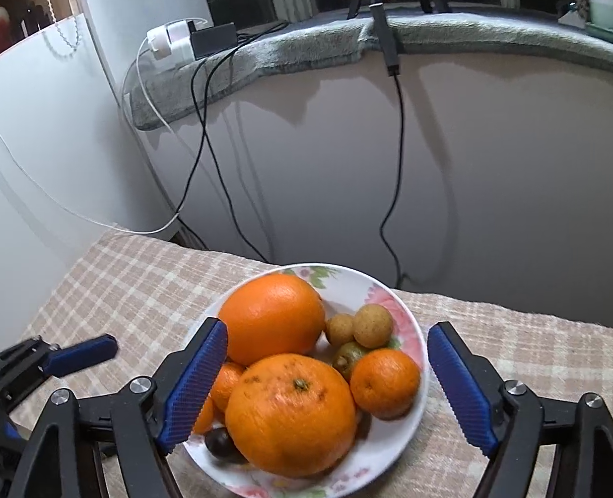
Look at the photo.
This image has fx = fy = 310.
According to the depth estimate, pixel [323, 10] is 34in from the camera.
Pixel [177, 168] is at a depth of 20in.
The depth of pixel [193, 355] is 4in.
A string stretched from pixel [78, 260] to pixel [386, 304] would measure 20in.
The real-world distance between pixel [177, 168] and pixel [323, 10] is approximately 33in.
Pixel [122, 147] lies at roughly 19in from the camera.
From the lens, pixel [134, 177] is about 21in away.
